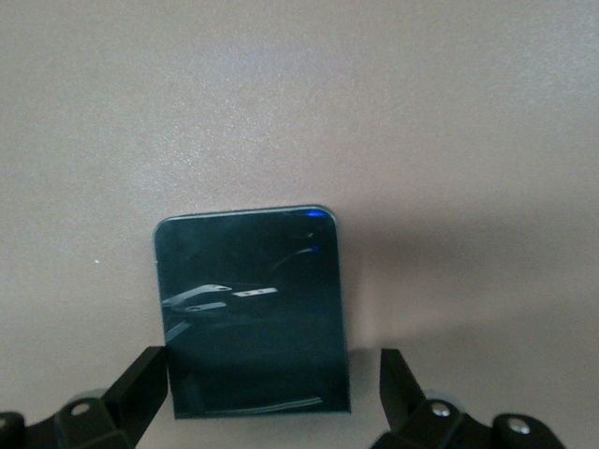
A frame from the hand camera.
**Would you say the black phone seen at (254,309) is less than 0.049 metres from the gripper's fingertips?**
Yes

